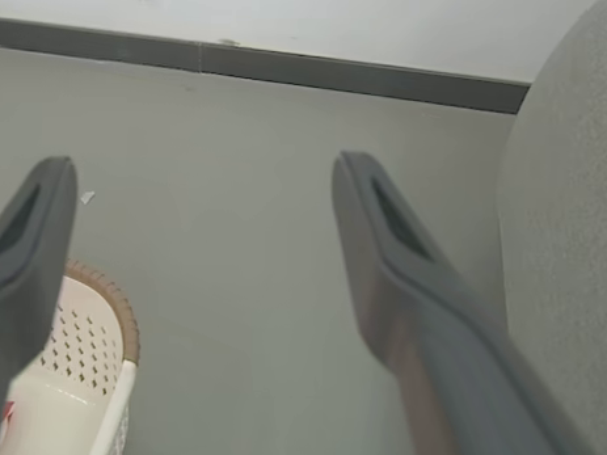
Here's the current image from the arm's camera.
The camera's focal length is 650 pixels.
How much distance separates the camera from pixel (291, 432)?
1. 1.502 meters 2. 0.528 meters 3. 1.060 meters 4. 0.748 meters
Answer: 2.
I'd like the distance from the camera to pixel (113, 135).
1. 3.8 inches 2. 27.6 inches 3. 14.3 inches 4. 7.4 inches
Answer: 2.
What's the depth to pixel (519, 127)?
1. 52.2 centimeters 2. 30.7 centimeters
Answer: 1.
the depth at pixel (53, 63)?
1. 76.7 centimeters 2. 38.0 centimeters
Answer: 1.
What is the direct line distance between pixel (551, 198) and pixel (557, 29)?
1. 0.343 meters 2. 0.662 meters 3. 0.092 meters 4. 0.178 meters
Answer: 1.
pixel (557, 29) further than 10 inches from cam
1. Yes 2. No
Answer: 1.
